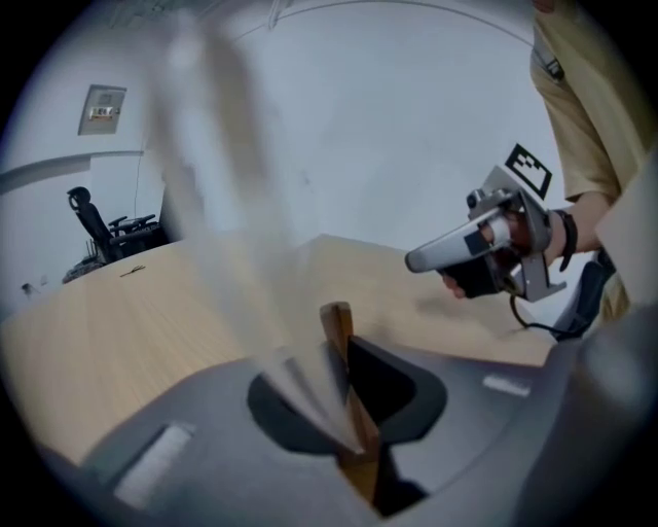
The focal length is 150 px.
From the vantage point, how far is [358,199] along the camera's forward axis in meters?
0.552

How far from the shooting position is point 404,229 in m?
0.534

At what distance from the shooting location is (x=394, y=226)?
21.37 inches

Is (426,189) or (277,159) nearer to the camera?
(426,189)

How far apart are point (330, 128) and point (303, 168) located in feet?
0.629

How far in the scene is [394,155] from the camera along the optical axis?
18.42 inches

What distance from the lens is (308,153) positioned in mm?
546

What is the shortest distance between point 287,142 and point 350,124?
27.1 cm

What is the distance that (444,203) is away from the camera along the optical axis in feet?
1.516

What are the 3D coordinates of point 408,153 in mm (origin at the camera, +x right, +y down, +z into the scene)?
(264, -379, 451)

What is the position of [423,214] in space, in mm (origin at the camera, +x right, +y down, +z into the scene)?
(320, -168, 499)

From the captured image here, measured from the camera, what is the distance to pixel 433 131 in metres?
0.397

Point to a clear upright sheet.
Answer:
(218, 155)

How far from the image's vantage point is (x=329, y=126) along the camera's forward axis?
1.606ft

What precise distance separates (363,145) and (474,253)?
563mm

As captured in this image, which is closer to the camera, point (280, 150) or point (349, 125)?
point (349, 125)

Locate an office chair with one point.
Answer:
(98,221)

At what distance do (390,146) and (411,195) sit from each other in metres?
0.192
